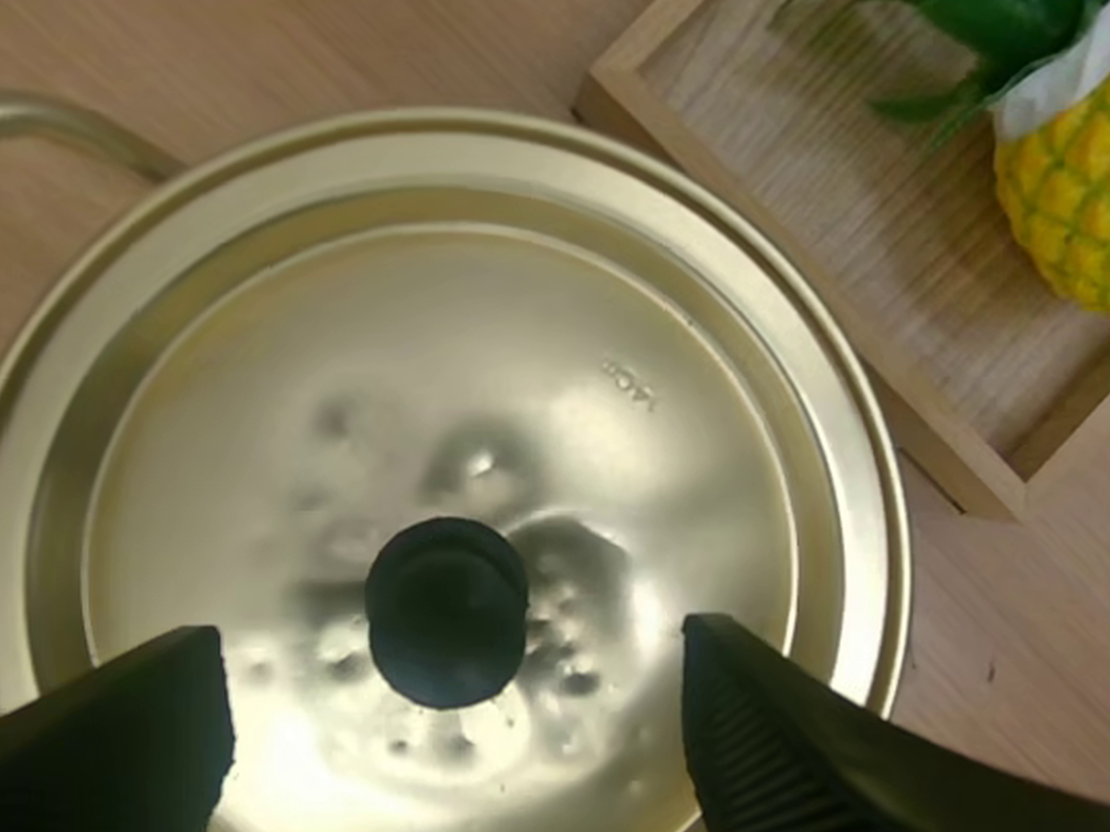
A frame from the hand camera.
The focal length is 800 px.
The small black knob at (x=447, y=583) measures 2 centimeters across.
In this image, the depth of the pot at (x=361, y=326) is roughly 14 centimeters.
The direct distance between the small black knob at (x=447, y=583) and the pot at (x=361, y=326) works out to 5 centimeters.
